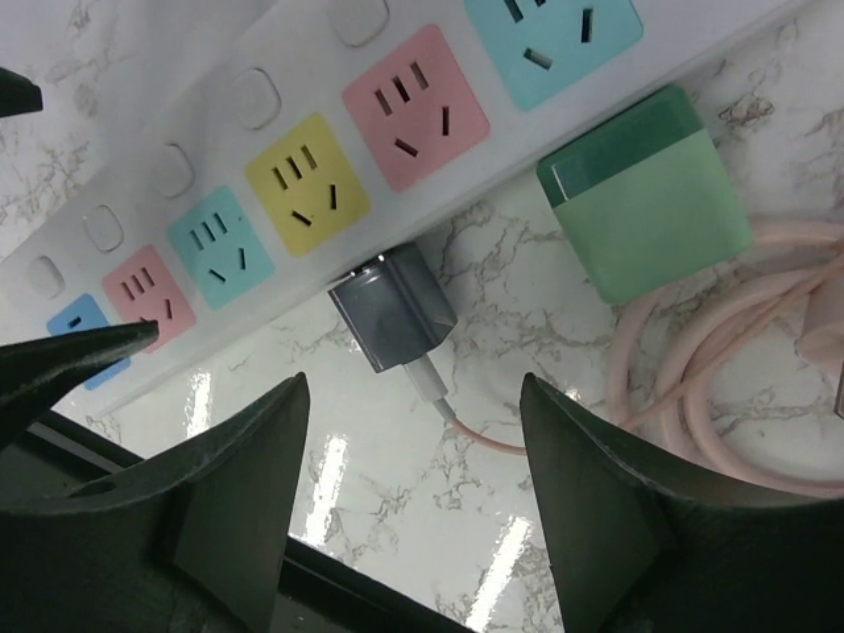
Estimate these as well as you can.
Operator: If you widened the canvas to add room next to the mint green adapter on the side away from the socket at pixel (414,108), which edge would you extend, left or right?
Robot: right
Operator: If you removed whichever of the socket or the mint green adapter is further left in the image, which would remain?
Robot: the mint green adapter
